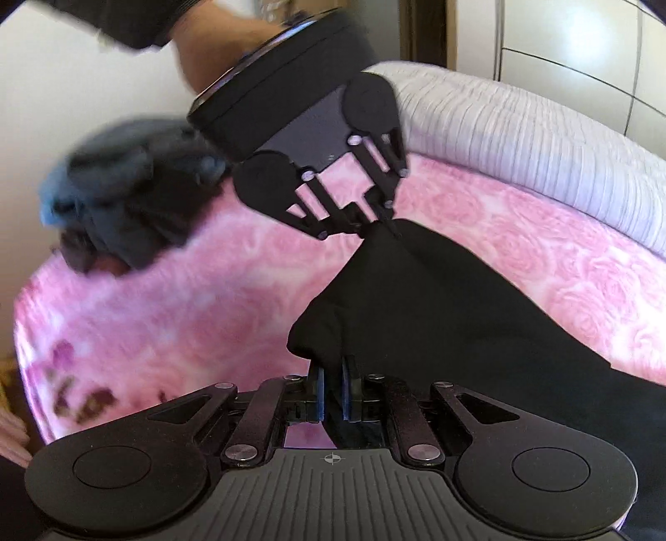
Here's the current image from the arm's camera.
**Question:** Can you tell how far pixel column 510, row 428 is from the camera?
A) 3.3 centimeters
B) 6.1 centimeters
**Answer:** B

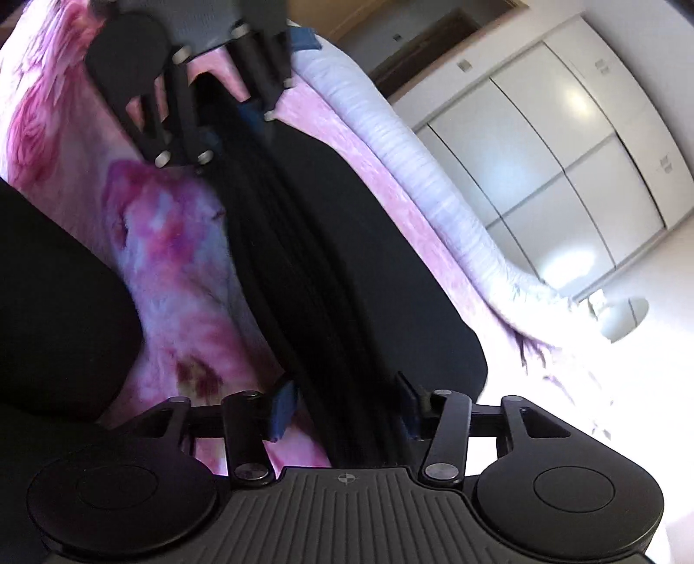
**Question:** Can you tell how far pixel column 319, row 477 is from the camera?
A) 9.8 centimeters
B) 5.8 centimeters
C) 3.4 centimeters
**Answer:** B

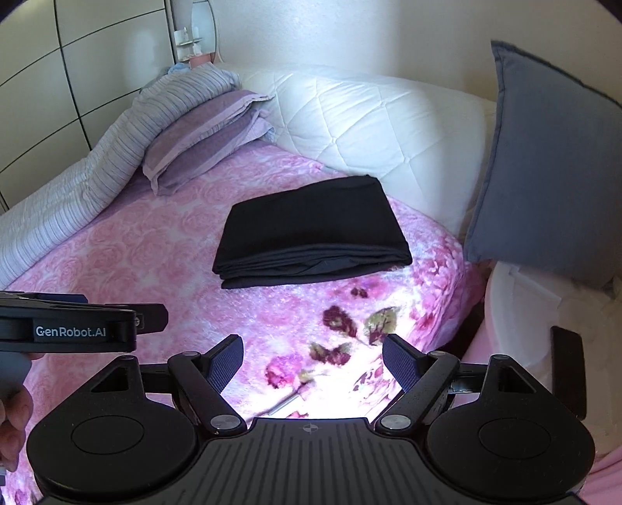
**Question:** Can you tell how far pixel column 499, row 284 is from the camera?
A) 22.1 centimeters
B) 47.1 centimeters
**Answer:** B

